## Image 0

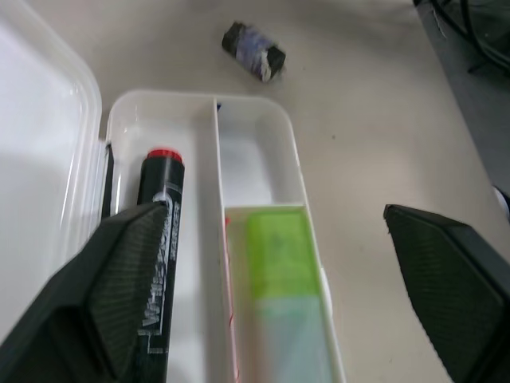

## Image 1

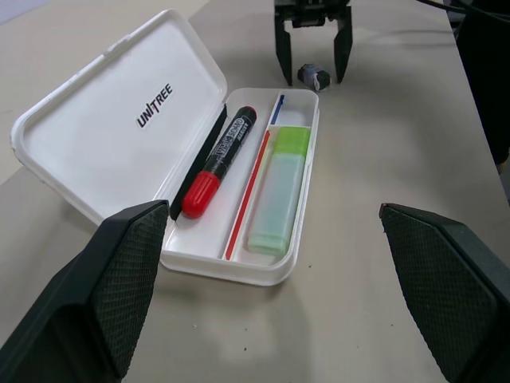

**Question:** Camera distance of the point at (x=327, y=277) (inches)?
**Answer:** The point at (x=327, y=277) appears at a camera distance of 7.1in.

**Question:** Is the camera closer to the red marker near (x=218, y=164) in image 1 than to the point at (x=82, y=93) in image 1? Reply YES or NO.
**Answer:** NO.

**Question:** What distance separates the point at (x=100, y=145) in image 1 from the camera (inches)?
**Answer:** In camera coordinates, the point at (x=100, y=145) in image 1 has a depth of 6.8in.

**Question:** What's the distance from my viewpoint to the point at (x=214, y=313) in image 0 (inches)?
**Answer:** The point at (x=214, y=313) in image 0 is at a depth of 5.1in.

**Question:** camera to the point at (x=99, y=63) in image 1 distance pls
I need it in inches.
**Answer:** Seen from the camera, the point at (x=99, y=63) in image 1 lies at a depth of 7.0in.

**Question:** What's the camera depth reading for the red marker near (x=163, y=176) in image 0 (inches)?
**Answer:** Along the camera's viewing axis, the red marker near (x=163, y=176) in image 0 is 5.3in out.

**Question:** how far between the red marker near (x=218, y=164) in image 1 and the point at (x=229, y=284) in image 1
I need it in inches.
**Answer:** The red marker near (x=218, y=164) in image 1 and the point at (x=229, y=284) in image 1 sit about 3.5in from each other.

